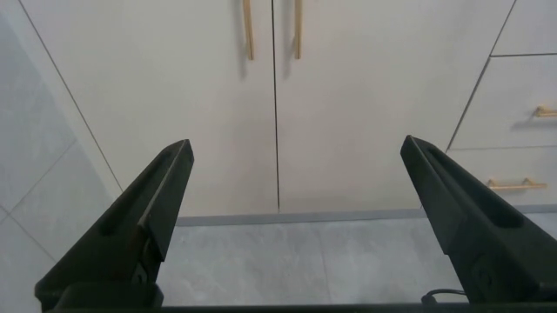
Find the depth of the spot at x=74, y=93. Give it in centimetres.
It's roughly 54.9 centimetres from the lens.
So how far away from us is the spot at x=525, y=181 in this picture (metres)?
The camera is 0.757 metres from the spot at x=525, y=181.
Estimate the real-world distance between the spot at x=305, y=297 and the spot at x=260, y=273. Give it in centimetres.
I get 13.9 centimetres.
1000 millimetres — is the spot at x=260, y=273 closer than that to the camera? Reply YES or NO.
YES
